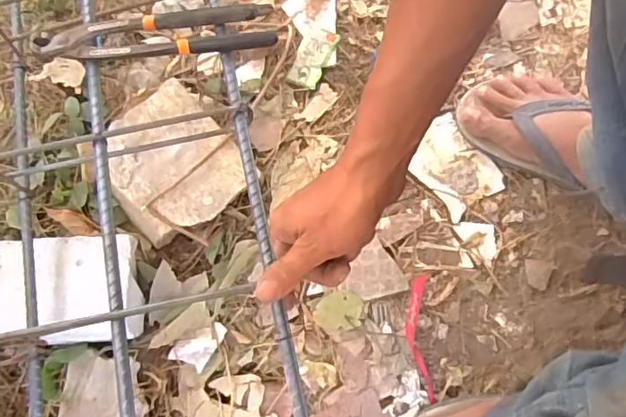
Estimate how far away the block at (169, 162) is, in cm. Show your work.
Endpoints: (135, 105), (212, 220)
Real span ≈ 16.0 cm
Apparent span = √((212 − 135)² + (220 − 105)²) = 138 px
Focal length ≈ 530 px
Distance from the camera = focal length × real span ÷ apparent span = 530 × 16.0 ÷ 138 = 61.4 cm
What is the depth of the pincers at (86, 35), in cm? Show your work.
Endpoints: (36, 55), (276, 30)
Real span ≈ 22.3 cm
Apparent span = √((276 − 36)² + (55 − 30)²) = 241 px
Distance from the camera = focal length × real span ÷ apparent span = 530 × 22.3 ÷ 241 = 49.0 cm
